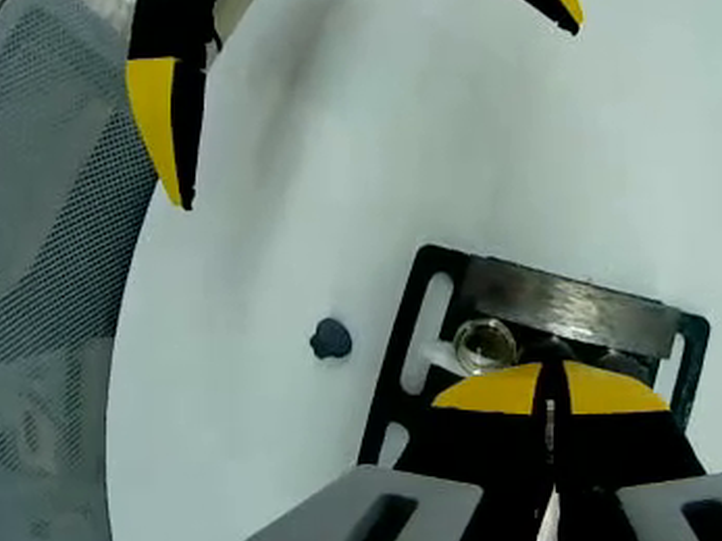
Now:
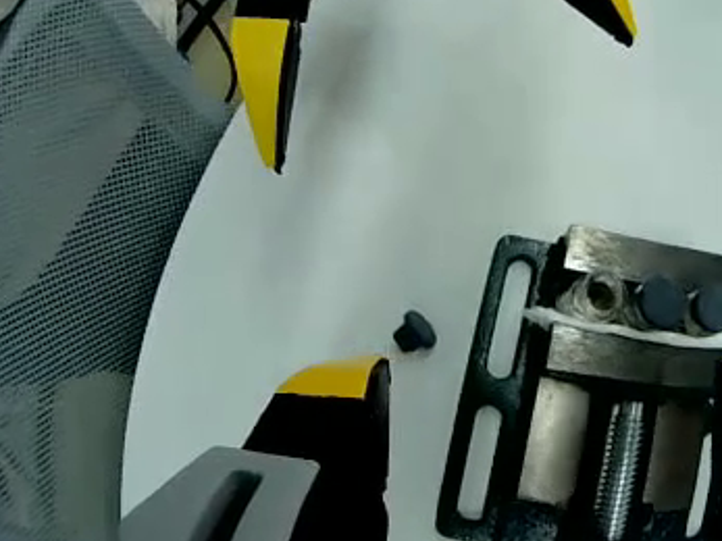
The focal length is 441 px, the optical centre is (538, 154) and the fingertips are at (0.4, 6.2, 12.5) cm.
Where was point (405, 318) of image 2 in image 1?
[318, 327]
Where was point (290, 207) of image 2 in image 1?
[239, 208]
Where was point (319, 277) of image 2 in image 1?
[256, 276]
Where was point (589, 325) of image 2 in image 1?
[473, 371]
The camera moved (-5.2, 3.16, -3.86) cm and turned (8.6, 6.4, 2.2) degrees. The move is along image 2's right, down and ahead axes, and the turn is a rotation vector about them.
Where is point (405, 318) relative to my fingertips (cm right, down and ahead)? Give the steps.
Same point in image 1: (318, 327)
Lens distortion: too large to triangulate
Depth ≈ 18.1 cm
Right of the camera ≈ -5.9 cm
Down from the camera ≈ 7.3 cm
Offset = (right, down, depth) - fingertips = (-5.9, 7.3, 18.1) - (0.4, 6.2, 12.5) = (-6.3, 1.1, 5.6) cm
Is that point where the fingertips would close? no
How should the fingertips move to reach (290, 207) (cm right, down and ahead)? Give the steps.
Same point in image 1: (239, 208)
Lens distortion: too large to triangulate
Depth ≈ 21.1 cm
Right of the camera ≈ -13.5 cm
Down from the camera ≈ 2.8 cm
Offset = (right, down, depth) - fingertips = (-13.5, 2.8, 21.1) - (0.4, 6.2, 12.5) = (-13.9, -3.4, 8.6) cm
Is that point where the fingertips would close? no
